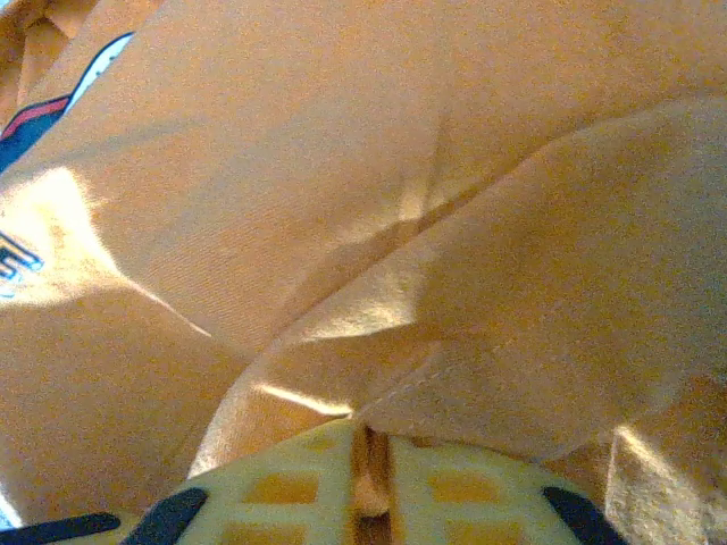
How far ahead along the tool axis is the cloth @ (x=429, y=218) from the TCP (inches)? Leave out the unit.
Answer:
1.1
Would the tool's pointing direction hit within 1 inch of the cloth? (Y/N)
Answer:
N.
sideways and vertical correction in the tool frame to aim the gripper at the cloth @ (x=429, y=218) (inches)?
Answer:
0.5 to the right, 1.6 up
